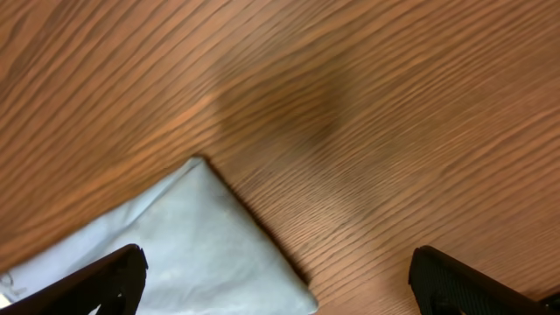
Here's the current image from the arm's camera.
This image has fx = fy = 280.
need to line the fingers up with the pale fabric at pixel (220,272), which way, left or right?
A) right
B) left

B) left

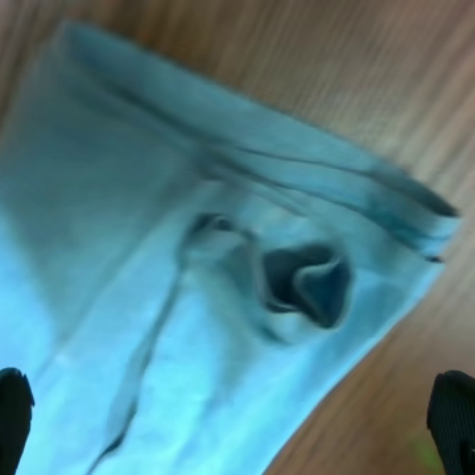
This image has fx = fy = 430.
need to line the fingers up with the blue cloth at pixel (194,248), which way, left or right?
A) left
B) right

A) left

